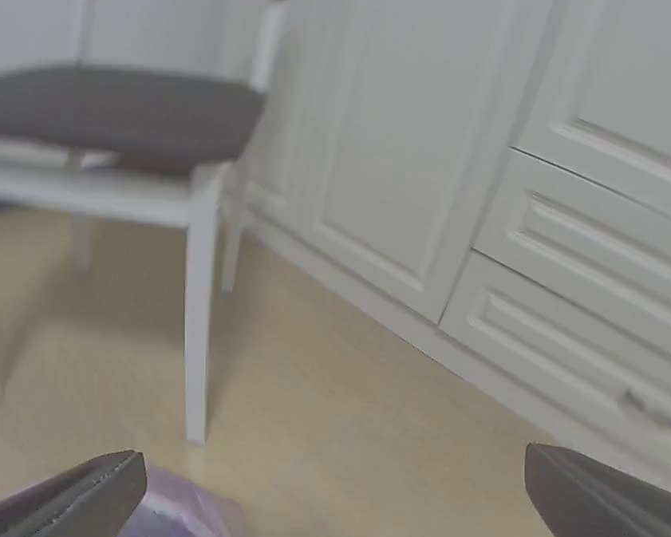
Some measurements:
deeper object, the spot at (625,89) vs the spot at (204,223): the spot at (625,89)
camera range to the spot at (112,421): 0.552m
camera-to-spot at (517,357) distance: 0.698m
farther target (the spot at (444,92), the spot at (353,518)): the spot at (444,92)
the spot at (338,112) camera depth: 0.799m
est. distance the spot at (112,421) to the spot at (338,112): 0.688m
